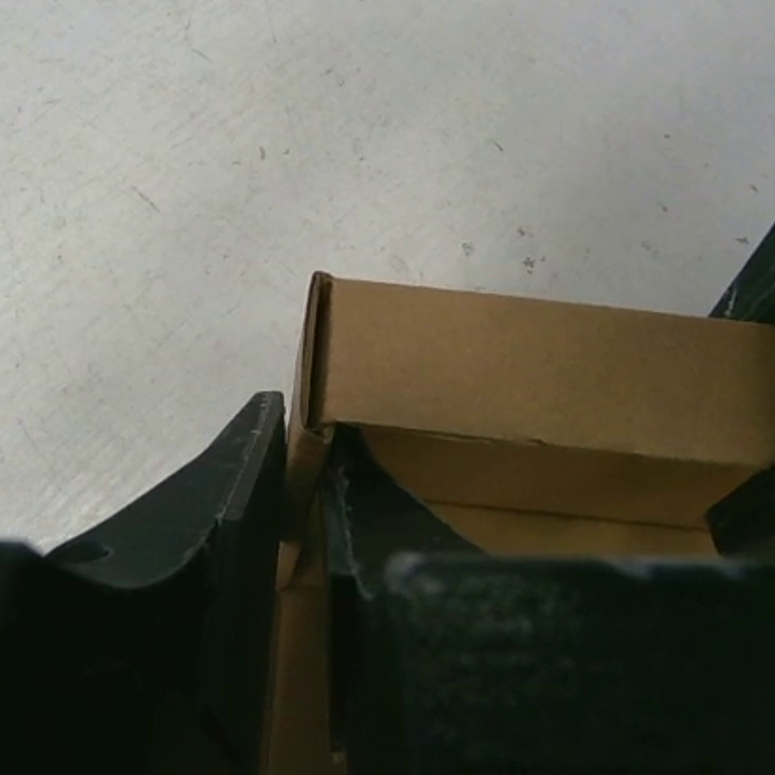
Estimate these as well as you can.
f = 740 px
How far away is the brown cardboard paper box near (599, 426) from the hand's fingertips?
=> 62 millimetres
